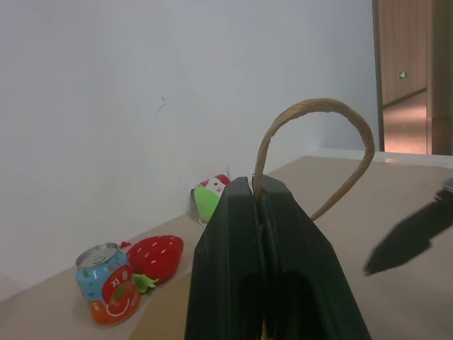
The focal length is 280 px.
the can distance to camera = 0.343 m
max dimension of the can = 0.101 m
